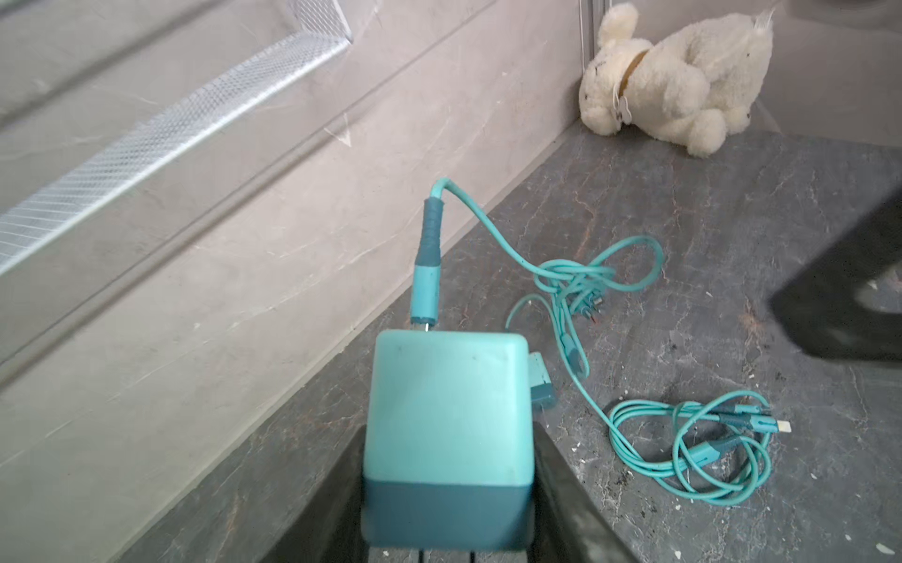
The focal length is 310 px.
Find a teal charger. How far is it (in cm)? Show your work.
Pixel: (449, 462)
Edge pixels: (366, 438), (532, 442)
Span in the image = sqrt((532 - 366)**2 + (442 - 438)**2) = 166 px
Actual span ~ 4.0 cm
Depth = focal length * actual span / span in the image = 310 * 4.0 / 166 = 7.5 cm
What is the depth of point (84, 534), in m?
0.367
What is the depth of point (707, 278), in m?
0.324
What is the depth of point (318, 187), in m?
0.374
